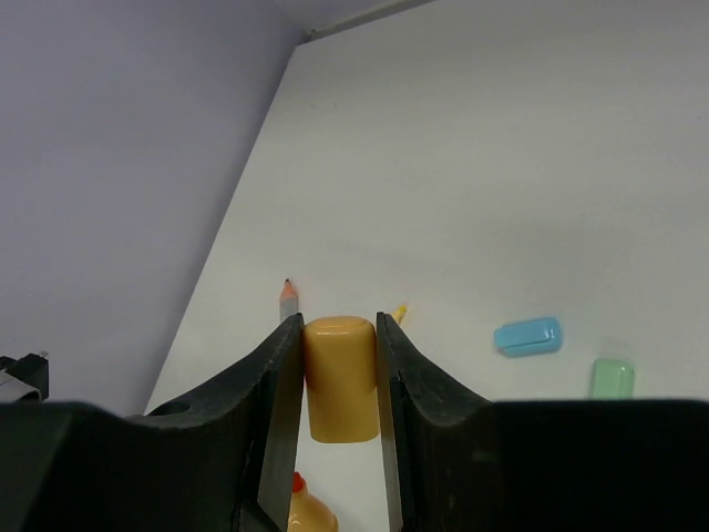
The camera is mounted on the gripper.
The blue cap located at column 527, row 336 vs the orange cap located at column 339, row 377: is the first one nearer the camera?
nope
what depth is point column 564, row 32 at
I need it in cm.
about 39.9 centimeters
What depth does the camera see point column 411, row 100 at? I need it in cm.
about 50.7 centimeters
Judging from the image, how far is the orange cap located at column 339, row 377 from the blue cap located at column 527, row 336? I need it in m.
about 0.218 meters
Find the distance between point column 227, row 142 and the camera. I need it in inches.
about 28.3 inches
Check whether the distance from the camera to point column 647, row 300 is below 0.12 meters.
nope
